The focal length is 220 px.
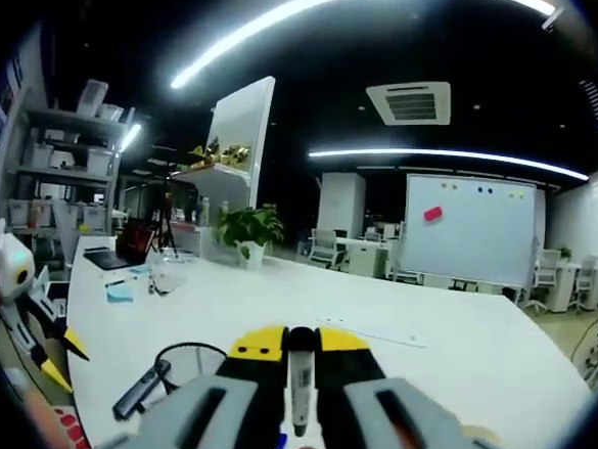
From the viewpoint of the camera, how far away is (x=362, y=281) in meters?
0.967

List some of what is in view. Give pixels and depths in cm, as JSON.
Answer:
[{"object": "slim black marker", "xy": [300, 388], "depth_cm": 11.0}]

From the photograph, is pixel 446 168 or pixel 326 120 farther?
pixel 446 168

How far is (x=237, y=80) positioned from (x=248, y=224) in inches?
90.55

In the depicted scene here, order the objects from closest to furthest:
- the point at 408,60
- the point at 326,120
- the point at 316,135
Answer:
the point at 408,60, the point at 326,120, the point at 316,135

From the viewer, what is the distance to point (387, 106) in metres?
2.150

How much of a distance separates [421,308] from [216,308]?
2.167 feet

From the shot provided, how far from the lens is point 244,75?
7.032 ft

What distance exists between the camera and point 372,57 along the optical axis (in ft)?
5.165

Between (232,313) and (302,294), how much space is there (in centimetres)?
29.7

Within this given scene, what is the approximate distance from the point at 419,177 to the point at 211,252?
130.3 centimetres

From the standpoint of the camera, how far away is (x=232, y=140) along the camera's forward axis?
4.954ft

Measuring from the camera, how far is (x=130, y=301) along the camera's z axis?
16.65 inches

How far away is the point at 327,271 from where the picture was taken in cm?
114.7

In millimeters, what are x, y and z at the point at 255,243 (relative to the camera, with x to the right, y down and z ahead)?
(-214, 95, 1034)

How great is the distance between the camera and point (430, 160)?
4.025 metres

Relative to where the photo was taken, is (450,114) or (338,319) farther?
(450,114)

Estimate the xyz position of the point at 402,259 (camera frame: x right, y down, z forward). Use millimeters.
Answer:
(613, 207, 1168)
